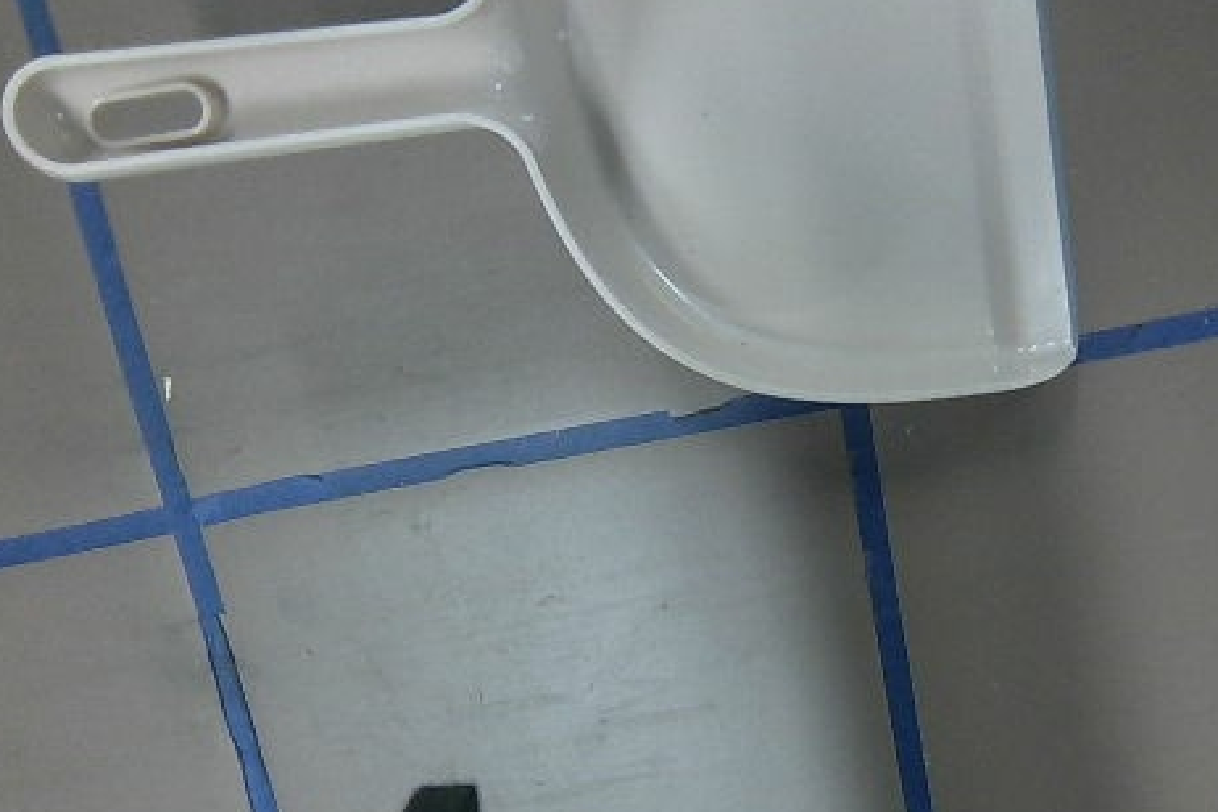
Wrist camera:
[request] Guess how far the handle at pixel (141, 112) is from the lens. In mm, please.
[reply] 334 millimetres
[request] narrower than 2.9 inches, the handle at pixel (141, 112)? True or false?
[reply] True
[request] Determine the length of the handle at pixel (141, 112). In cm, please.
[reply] 13.3 centimetres
